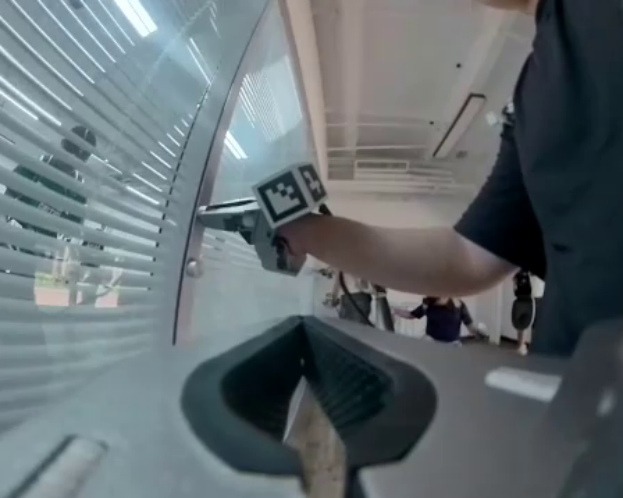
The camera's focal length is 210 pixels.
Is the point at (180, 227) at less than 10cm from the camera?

No.

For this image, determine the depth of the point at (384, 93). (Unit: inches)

91.3in.

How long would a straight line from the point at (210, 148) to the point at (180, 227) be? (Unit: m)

0.167m.

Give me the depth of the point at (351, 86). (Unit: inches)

89.2in.

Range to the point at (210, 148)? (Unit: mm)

341mm.

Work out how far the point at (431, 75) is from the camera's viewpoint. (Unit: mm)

1926mm.

